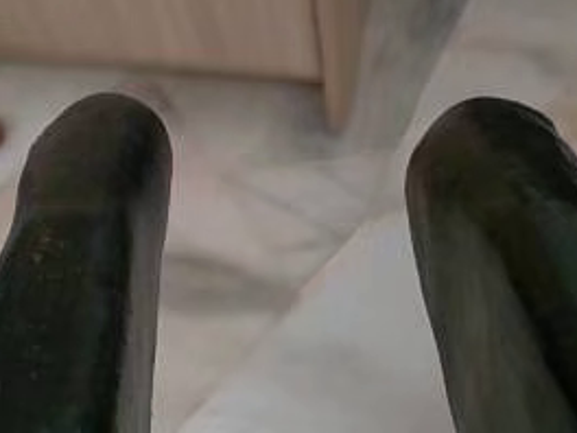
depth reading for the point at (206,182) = 89.0 centimeters
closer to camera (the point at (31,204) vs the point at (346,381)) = the point at (31,204)
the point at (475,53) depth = 93.3 centimeters
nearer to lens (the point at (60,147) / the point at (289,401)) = the point at (60,147)
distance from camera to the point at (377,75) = 93.1 centimeters
